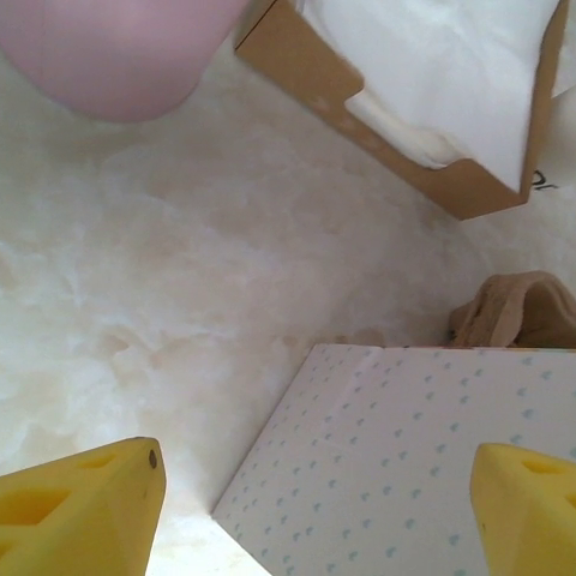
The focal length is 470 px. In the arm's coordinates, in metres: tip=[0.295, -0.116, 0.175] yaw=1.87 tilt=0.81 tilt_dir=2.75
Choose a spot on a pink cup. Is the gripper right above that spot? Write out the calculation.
Pink cup: at (119, 60)
Where the gripper would land: (130, 401)
Error right in the picture ≈ -0.025 m
Error up in the picture ≈ 0.139 m
Picture right, in the arm's axes = (cos(yaw), sin(yaw)) = (cos(1.87), sin(1.87)) = (-0.295, 0.956)
Picture up, in the arm's axes = (-sin(yaw), cos(yaw)) = (-0.956, -0.295)
Move = error right × picture right + error up × picture up = -0.025 × (-0.295, 0.956) + 0.139 × (-0.956, -0.295) = (-0.126, -0.065) m
Goal = tip + move = (0.295, -0.116) + (-0.126, -0.065) = (0.169, -0.181) m
Distance to move = √((-0.126)² + (-0.065)²) = 0.142 m
Lined up (within 0.02 m)? 0.142 ≥ 0.02, so no
